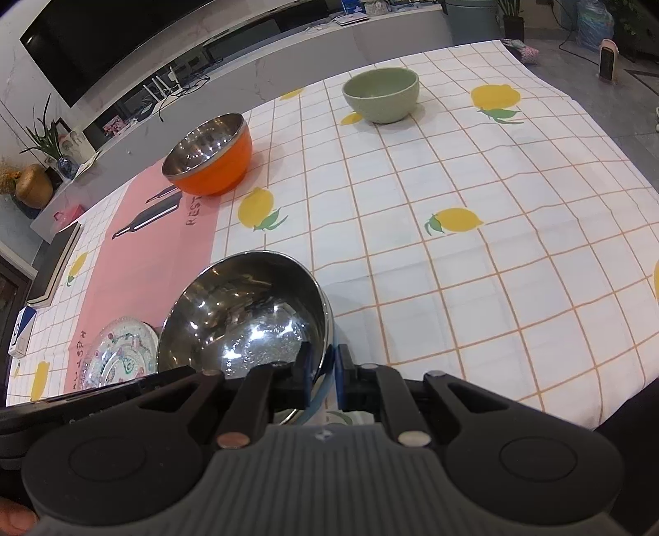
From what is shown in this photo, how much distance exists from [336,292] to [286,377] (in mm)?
171

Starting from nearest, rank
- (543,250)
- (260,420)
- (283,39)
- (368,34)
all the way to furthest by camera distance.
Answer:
(260,420), (543,250), (368,34), (283,39)

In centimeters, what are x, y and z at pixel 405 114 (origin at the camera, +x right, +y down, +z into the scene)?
(10.3, -21.0, 34.9)

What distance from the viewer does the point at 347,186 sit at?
32.9cm

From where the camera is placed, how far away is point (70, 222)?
1.545 meters

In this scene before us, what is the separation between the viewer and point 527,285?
0.207m

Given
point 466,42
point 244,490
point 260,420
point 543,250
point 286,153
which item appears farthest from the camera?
point 466,42

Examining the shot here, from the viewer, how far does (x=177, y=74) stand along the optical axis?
1341 mm

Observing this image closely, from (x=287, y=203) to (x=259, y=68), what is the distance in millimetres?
1346

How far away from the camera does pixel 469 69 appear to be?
0.401 metres

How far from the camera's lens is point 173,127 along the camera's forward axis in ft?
4.643

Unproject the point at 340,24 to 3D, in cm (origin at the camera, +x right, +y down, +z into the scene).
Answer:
(7.4, -125.9, 115.3)

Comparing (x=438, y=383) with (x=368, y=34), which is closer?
(x=438, y=383)

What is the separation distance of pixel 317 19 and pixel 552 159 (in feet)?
5.654

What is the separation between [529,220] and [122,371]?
0.442 meters

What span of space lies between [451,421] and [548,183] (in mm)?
300

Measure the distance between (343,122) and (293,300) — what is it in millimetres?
321

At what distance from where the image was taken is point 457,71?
40.5cm

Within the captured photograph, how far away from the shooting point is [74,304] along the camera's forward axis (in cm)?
42.9

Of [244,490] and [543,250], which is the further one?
[543,250]

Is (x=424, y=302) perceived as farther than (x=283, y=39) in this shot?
No

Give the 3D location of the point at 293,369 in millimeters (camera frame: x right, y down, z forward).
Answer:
(-11, 31, 101)

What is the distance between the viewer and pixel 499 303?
0.688ft
